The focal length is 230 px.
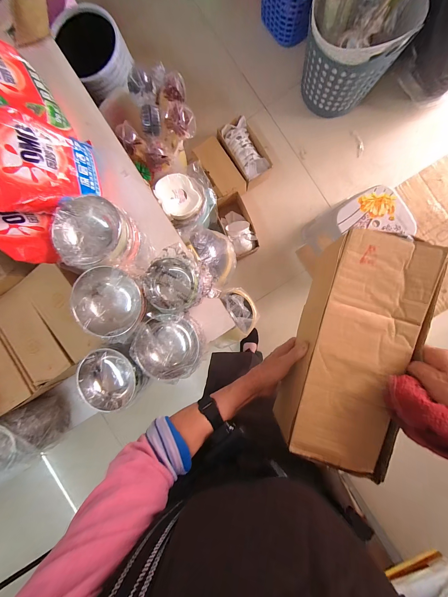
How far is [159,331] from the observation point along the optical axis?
56.5 cm

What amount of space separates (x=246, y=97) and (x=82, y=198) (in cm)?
108.7

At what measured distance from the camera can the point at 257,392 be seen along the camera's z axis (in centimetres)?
38.4

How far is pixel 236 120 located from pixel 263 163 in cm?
23.1

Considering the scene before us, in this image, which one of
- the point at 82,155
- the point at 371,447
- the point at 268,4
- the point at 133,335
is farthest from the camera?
the point at 268,4

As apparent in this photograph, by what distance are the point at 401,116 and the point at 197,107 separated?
98.3 centimetres

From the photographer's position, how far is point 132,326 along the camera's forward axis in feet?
1.712

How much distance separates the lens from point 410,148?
1.110 meters

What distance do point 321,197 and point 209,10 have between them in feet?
3.495

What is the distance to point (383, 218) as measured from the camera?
0.848 meters

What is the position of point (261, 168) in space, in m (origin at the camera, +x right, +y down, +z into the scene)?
(0.174, -0.607, 1.058)

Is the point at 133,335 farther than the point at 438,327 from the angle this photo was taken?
No

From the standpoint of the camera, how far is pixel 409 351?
12.31 inches

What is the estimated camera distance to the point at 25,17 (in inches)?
26.99

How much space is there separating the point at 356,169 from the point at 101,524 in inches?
58.43

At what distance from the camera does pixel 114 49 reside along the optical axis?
0.802 metres

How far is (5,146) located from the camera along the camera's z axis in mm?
501

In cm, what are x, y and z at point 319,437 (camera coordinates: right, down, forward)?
(13.0, 19.1, 30.9)

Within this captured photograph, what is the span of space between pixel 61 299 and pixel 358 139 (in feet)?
4.751

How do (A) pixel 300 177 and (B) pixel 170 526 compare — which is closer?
(B) pixel 170 526

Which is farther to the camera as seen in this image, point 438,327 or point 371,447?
point 438,327

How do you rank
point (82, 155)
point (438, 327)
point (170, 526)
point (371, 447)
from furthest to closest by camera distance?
1. point (438, 327)
2. point (82, 155)
3. point (371, 447)
4. point (170, 526)

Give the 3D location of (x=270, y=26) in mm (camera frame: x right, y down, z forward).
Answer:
(221, -1288, 1068)
